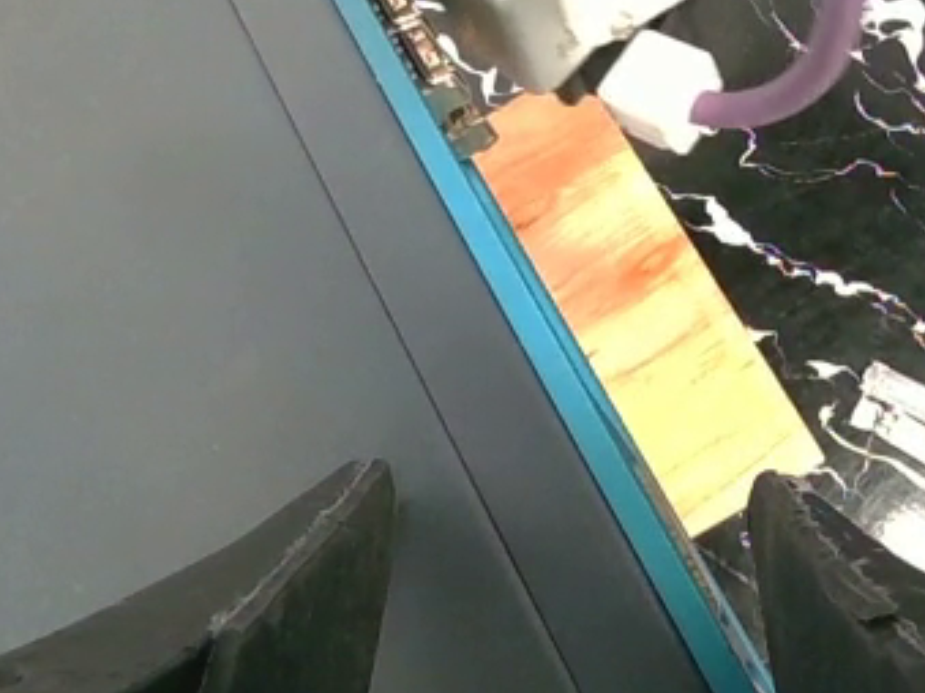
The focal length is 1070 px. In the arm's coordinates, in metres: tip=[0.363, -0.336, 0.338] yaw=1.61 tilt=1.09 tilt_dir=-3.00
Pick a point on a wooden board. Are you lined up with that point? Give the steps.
Wooden board: pixel (708, 416)
Spot straight below the gripper: (574, 496)
Error right in the picture: about -0.006 m, ignoring height (the point only appears right of the landing spot because of the viewpoint)
Error up in the picture: about 0.061 m
Picture right, in the arm's axes = (cos(yaw), sin(yaw)) = (cos(1.61), sin(1.61)) = (-0.039, 0.999)
Picture up, in the arm's axes = (-sin(yaw), cos(yaw)) = (-0.999, -0.039)
Move = error right * picture right + error up * picture up = -0.006 * (-0.039, 0.999) + 0.061 * (-0.999, -0.039) = (-0.061, -0.008) m
Target = tip + move = (0.363, -0.336) + (-0.061, -0.008) = (0.302, -0.344) m
Distance to move = sqrt((-0.061)^2 + (-0.008)^2) = 0.062 m
Lined up (within 0.02 m)? 0.062 >= 0.02, so no
